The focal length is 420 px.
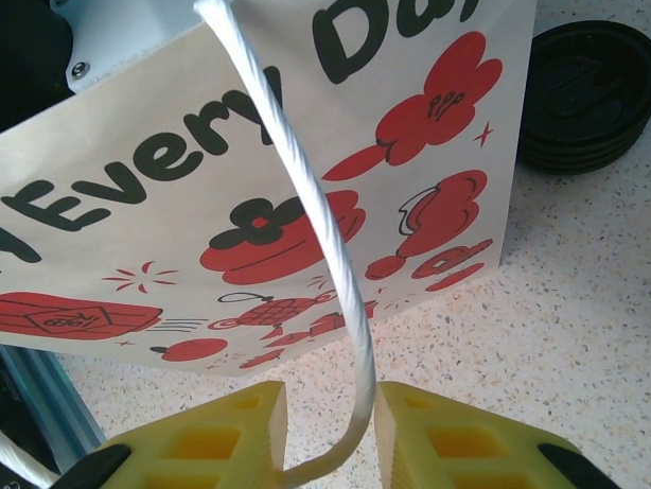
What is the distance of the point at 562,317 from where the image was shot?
26.7 cm

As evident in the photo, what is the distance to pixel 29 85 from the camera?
0.114 meters

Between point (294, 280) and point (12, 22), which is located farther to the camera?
point (294, 280)

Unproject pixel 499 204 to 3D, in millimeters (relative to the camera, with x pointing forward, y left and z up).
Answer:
(188, -79, 18)

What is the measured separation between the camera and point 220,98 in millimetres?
82

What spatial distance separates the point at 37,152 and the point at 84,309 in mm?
74

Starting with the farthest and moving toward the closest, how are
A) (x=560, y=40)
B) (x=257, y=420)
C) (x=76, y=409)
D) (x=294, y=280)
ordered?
(x=76, y=409)
(x=560, y=40)
(x=294, y=280)
(x=257, y=420)

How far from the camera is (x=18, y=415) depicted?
380 millimetres

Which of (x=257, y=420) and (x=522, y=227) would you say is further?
(x=522, y=227)

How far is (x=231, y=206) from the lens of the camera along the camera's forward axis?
11.5cm

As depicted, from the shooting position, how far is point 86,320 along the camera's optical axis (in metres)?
0.147

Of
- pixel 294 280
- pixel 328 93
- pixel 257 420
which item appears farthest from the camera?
pixel 294 280

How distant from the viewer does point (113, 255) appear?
0.118 m

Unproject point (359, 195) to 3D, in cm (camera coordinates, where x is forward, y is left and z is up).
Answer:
(13.5, -1.1, 1.6)

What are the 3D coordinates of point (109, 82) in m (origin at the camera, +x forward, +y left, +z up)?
(0.073, 0.038, 0.029)

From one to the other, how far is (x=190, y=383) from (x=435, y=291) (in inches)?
8.33

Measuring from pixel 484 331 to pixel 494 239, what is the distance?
82 mm

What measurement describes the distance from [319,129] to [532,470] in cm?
8.0

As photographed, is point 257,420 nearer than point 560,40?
Yes

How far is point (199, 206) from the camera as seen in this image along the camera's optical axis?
11.1cm

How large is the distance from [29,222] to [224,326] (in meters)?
0.108

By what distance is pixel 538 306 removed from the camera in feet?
0.899

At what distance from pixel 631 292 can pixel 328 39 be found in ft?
0.890
